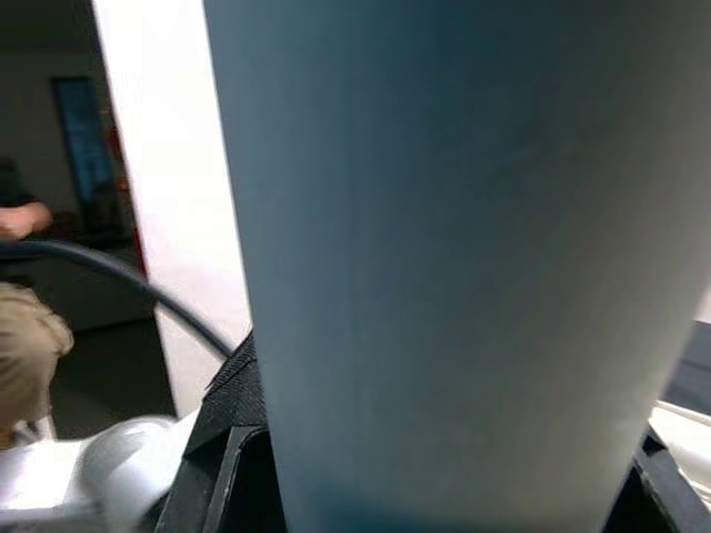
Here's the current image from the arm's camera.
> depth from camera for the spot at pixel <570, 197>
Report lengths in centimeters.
Around 3.9 centimeters.
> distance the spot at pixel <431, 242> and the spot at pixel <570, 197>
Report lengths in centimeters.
Around 1.3 centimeters.
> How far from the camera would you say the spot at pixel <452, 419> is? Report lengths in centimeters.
Around 5.1 centimeters.
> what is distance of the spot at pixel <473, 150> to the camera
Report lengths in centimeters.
Around 3.8 centimeters.
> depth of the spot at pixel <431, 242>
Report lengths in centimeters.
Around 4.3 centimeters.
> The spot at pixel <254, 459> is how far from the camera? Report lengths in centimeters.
Around 6.3 centimeters.
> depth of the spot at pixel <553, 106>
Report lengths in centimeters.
Around 3.7 centimeters.
